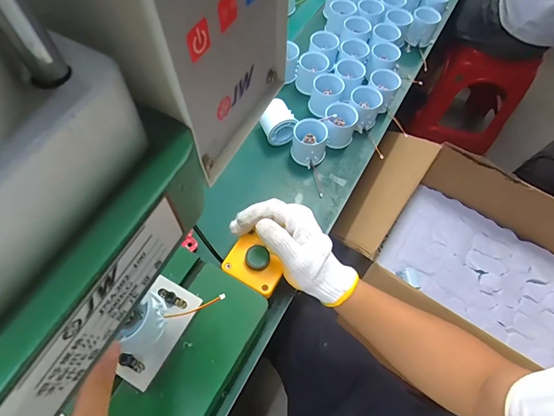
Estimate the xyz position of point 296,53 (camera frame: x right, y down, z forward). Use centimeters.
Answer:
(3.5, -27.5, 60.8)

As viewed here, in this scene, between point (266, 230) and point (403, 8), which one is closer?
point (266, 230)

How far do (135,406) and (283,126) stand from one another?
0.406m

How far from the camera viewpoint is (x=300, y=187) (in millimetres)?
531

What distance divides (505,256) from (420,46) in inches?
27.17

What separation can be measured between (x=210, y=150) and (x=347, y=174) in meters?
0.406

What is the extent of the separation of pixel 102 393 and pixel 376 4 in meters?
0.784

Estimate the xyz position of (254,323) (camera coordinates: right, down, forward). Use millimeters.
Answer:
(-24, 125, 369)

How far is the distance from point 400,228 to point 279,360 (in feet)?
1.990

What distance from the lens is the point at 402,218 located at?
1060mm

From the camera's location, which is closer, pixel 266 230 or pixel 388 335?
pixel 266 230

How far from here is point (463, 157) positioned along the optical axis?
97.2cm

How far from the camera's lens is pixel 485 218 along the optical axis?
3.572 feet

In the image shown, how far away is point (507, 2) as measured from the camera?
1085mm

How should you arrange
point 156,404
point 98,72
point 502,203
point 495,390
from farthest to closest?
point 502,203 > point 495,390 > point 156,404 > point 98,72

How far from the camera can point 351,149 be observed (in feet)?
1.872

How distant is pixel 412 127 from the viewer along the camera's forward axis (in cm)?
155.8

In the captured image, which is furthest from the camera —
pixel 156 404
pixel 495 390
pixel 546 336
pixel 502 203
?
pixel 502 203

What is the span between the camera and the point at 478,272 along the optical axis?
0.987 meters

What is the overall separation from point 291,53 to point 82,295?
23.85 inches

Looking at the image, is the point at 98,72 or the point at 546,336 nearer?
the point at 98,72

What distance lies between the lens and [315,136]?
53.4 centimetres

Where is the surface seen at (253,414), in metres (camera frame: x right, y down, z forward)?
(-0.074, 0.662, 1.094)
